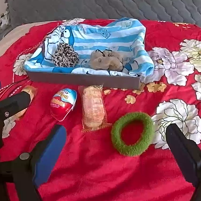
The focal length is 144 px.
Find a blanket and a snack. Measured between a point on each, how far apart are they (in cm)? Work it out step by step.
Blanket: pixel (95, 169), depth ≈ 19.4 cm
Snack: pixel (92, 107), depth ≈ 25.8 cm
Difference across the image ≈ 9.0 cm
Depth difference = 25.8 - 19.4 = 6.4 cm
Total distance = √(difference across the image² + depth difference²) = √(9.0² + 6.4²) = 11.0 cm
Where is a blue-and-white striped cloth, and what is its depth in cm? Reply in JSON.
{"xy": [109, 35], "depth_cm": 44.4}
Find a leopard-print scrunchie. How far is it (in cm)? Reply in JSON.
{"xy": [65, 55], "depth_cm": 37.5}
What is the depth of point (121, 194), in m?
0.164
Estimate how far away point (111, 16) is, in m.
0.637
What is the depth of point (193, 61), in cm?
35.2
